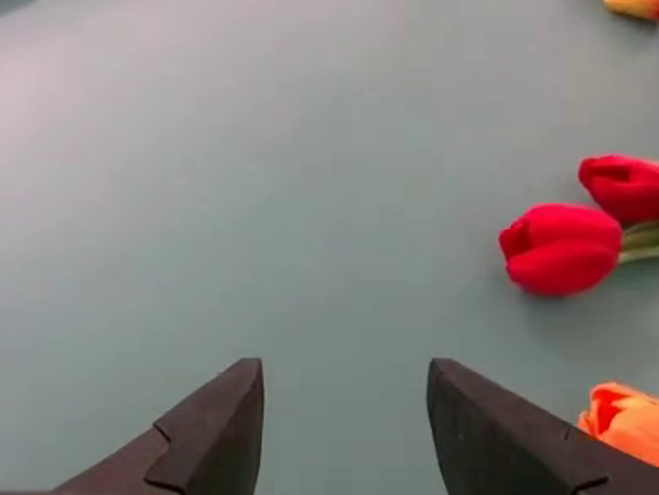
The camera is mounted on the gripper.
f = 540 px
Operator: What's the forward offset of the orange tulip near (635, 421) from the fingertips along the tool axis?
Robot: Looks like 39 millimeters.
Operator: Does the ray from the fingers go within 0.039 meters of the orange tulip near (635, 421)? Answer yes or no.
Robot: No.
